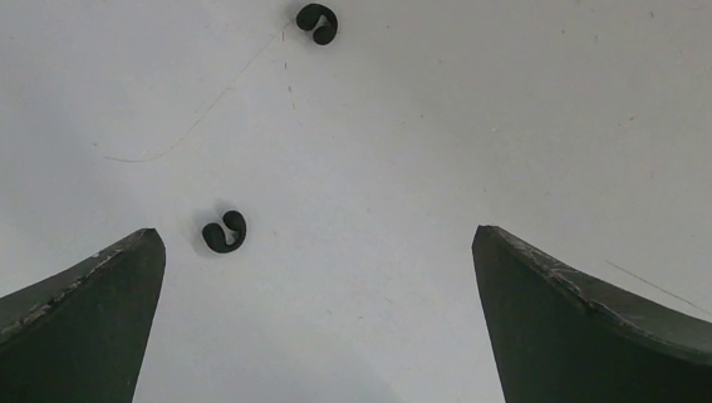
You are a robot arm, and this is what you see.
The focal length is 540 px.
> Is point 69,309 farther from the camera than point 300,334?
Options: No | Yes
No
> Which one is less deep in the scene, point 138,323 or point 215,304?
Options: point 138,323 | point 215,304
point 138,323
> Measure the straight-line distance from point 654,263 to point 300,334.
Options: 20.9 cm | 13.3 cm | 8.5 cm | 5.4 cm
20.9 cm
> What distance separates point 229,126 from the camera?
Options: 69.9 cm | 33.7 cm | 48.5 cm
33.7 cm
